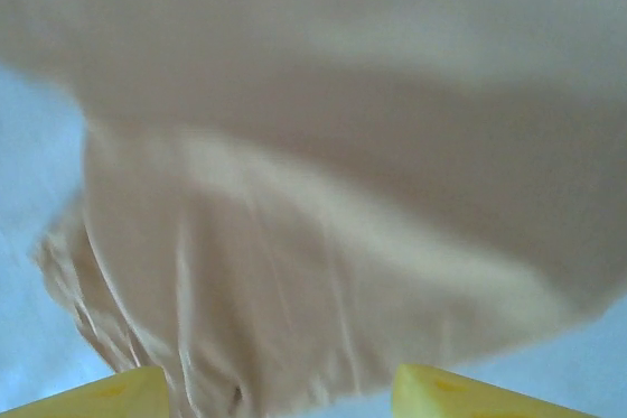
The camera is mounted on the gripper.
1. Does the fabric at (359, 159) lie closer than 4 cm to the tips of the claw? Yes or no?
No.
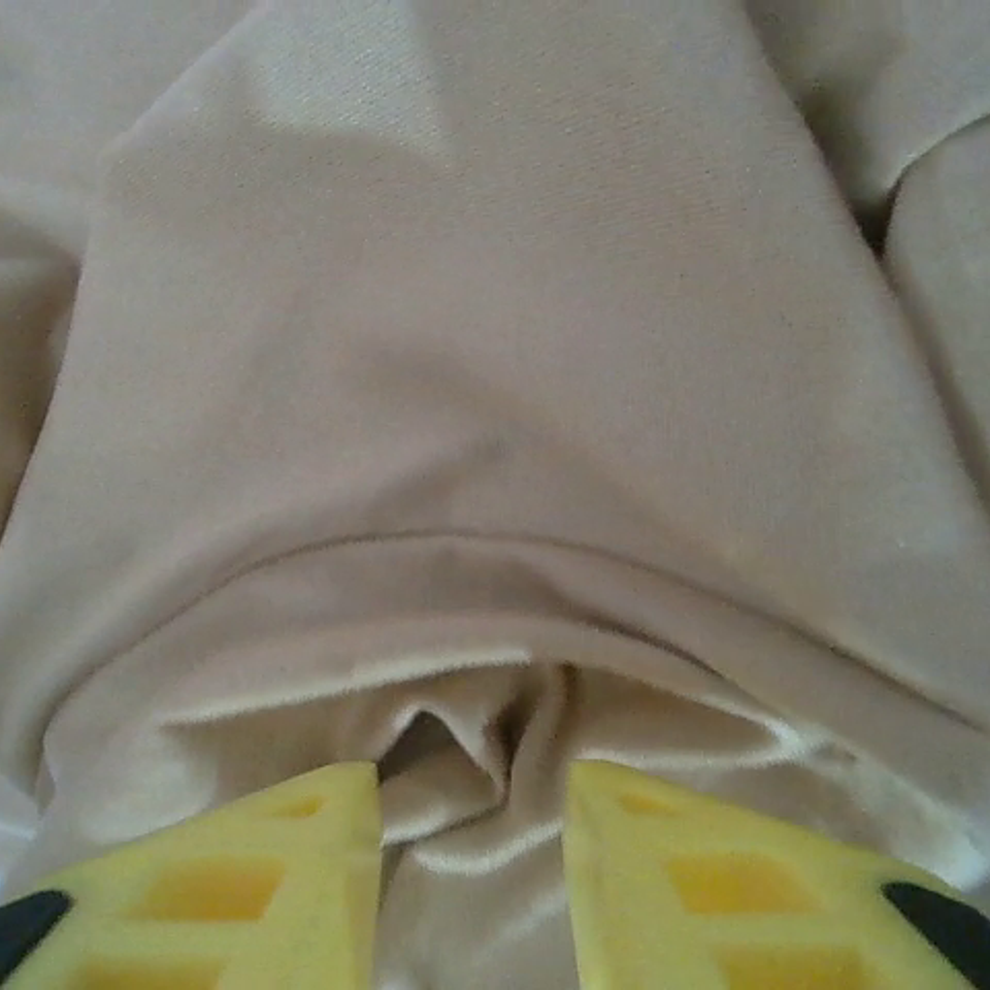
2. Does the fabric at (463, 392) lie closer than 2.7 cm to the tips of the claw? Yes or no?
No.
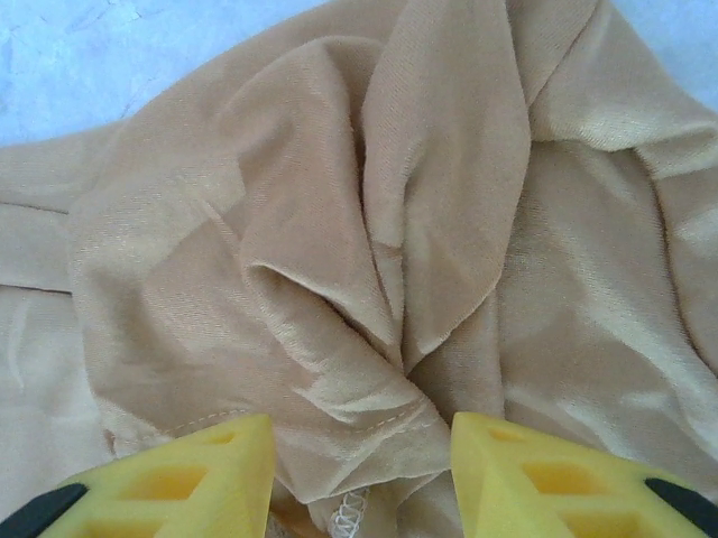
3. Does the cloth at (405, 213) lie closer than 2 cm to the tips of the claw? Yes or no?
No.
